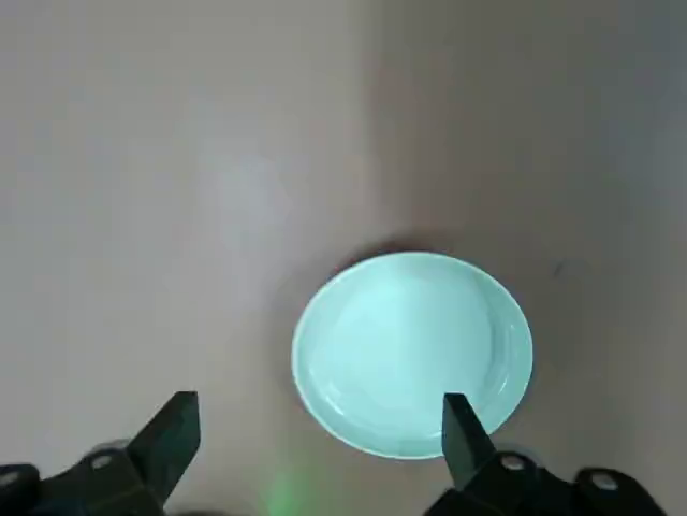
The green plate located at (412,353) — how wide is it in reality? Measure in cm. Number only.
19.1
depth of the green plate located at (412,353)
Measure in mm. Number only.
355
